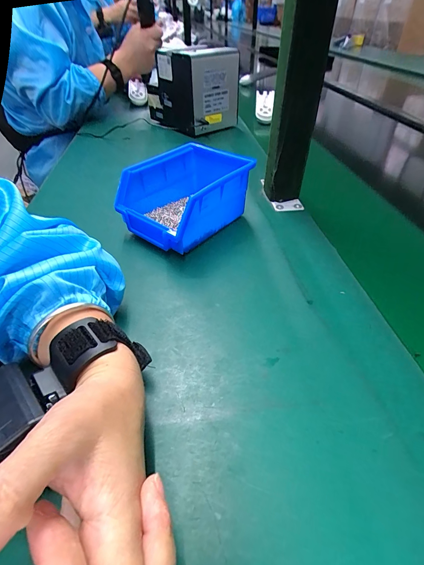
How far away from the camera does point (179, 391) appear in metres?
0.23

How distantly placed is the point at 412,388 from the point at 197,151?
1.156 feet

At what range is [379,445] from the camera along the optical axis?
19.6cm

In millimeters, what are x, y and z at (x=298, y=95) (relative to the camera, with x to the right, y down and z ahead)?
(108, -233, 374)

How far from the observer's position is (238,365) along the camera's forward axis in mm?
243

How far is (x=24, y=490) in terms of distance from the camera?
10.4cm

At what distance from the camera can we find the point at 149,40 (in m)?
0.70

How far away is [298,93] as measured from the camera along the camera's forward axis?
37.1 centimetres

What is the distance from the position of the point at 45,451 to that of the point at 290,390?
166mm

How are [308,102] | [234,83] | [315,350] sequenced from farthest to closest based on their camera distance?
1. [234,83]
2. [308,102]
3. [315,350]

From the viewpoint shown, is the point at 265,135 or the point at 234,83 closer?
the point at 234,83

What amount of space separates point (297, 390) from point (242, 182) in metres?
0.25

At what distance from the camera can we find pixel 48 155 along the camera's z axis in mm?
850

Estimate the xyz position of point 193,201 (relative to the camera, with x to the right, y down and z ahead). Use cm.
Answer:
(-1.9, -8.3, 30.7)

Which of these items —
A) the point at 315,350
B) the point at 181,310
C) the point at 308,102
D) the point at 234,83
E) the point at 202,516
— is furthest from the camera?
the point at 234,83

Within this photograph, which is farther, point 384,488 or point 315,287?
point 315,287

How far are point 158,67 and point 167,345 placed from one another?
60.7cm

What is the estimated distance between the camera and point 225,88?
2.002 ft

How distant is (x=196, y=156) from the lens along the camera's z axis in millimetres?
405

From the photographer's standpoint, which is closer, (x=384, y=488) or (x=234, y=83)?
(x=384, y=488)

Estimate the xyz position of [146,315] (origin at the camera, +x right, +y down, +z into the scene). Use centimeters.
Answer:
(-6.1, 3.1, 28.0)

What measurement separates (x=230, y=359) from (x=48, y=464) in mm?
154

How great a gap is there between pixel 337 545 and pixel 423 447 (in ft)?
0.28
